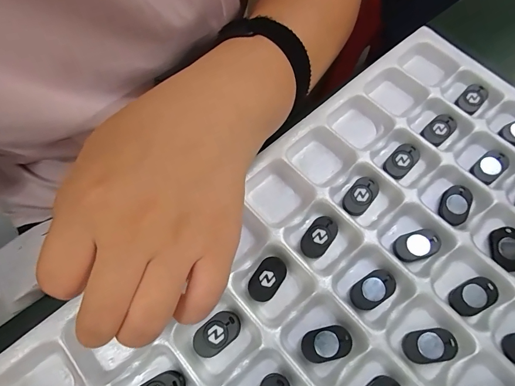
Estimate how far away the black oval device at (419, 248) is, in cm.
22.3
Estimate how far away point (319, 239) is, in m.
0.222
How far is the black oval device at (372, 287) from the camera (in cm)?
20.9
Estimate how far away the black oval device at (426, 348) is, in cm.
19.7
